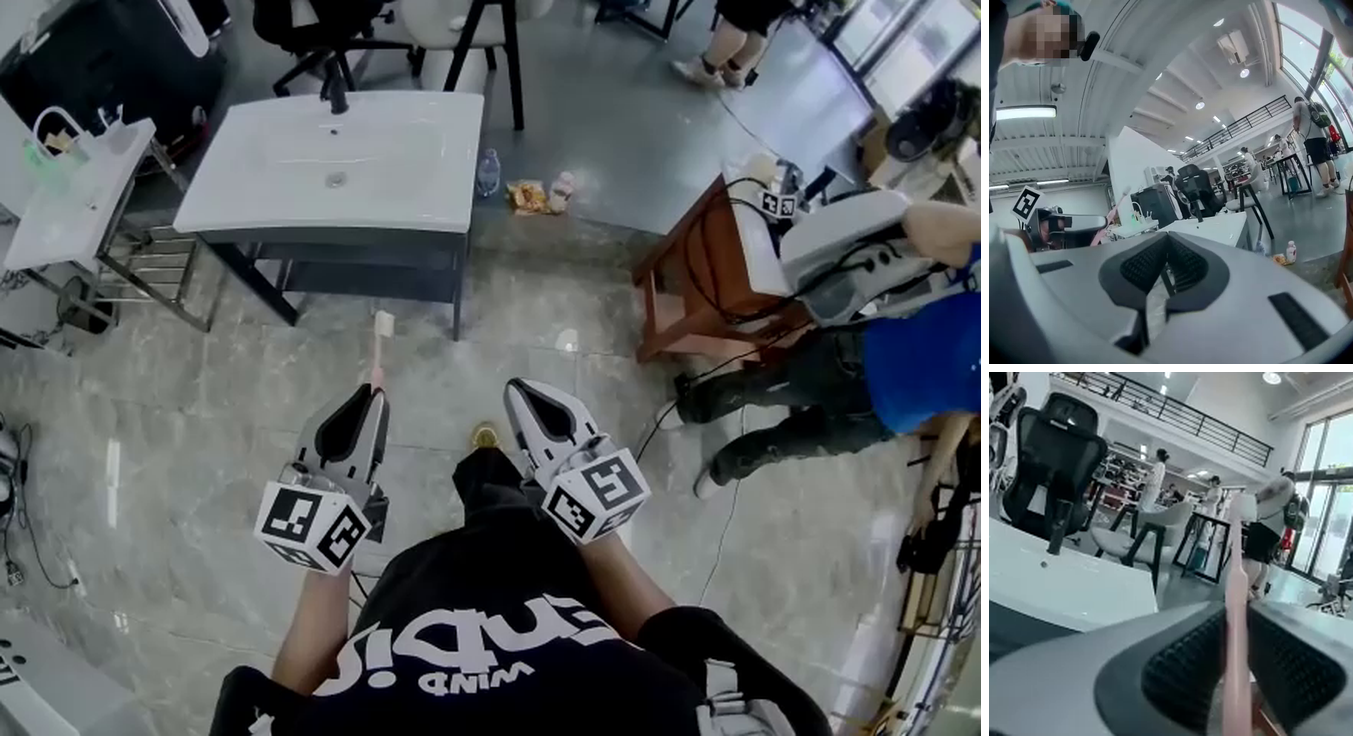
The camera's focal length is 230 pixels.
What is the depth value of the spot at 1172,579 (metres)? 2.48
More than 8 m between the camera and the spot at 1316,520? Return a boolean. false
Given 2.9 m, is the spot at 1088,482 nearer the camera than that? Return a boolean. true
